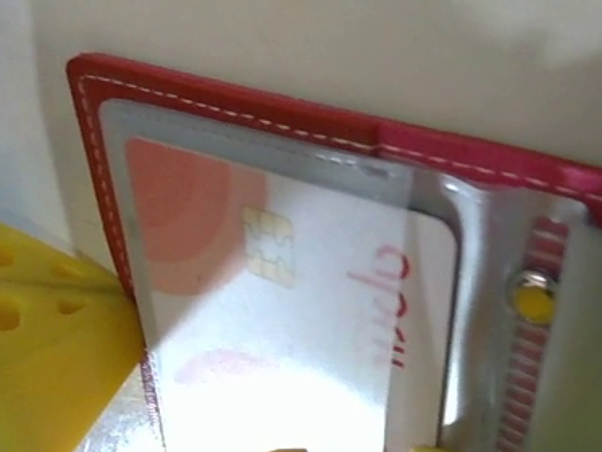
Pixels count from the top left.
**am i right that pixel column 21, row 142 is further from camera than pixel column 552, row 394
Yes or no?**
Yes

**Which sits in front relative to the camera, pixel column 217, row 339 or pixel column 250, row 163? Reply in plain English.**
pixel column 250, row 163

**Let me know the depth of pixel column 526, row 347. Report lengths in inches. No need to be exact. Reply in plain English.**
Pixel column 526, row 347 sits about 3 in away.

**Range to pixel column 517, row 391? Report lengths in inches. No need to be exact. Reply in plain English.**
3 in, roughly.

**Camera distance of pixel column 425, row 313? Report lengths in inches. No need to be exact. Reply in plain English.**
Its depth is about 3 in.

